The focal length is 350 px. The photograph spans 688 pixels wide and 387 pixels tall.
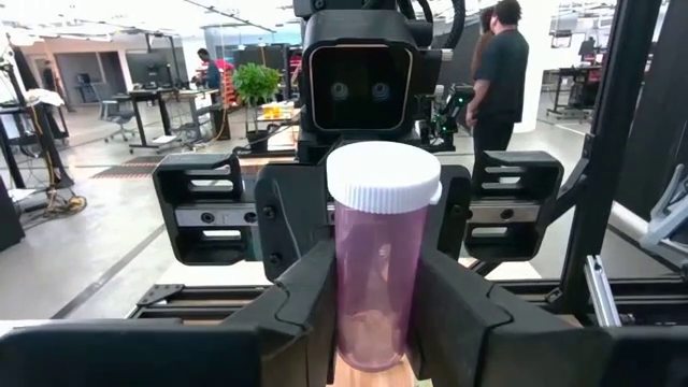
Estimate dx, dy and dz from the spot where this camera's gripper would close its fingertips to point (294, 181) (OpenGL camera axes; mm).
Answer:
(-33, 26, -41)

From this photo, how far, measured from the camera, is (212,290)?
2.100 ft

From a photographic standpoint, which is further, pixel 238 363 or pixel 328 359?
pixel 328 359

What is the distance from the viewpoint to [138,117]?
202.54 inches

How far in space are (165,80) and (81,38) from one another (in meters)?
1.234

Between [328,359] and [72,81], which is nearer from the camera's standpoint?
[328,359]

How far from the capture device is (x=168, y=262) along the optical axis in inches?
93.48

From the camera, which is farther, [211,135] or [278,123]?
[211,135]

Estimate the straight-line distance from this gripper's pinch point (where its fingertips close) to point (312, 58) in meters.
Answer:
0.087

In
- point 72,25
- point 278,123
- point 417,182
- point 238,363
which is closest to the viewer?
point 238,363

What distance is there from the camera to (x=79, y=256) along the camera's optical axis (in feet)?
8.192

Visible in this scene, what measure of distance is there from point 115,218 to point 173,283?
294.0 centimetres

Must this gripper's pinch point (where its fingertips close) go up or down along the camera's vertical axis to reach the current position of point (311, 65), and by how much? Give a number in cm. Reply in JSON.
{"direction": "up", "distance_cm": 7.4}

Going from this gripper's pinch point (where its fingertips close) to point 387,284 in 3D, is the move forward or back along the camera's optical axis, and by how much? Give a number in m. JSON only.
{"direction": "back", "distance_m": 0.020}

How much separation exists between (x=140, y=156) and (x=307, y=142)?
18.593ft

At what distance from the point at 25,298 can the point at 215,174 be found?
271.4 cm

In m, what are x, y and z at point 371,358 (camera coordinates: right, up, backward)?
(0.007, -0.048, -0.103)

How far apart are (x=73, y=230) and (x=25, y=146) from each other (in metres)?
1.814

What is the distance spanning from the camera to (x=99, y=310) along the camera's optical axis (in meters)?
1.932

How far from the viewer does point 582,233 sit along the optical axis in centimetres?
51.3

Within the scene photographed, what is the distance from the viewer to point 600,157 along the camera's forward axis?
0.469 metres

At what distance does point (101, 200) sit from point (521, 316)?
4251 mm

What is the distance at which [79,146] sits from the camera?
5213mm

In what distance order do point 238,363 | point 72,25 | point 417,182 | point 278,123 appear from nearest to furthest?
point 238,363 < point 417,182 < point 278,123 < point 72,25

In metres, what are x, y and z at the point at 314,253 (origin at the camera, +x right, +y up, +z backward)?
(-0.008, -0.015, -0.093)

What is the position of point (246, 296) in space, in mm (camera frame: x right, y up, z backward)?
(-181, -182, -632)

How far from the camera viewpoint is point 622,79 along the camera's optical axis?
433 mm
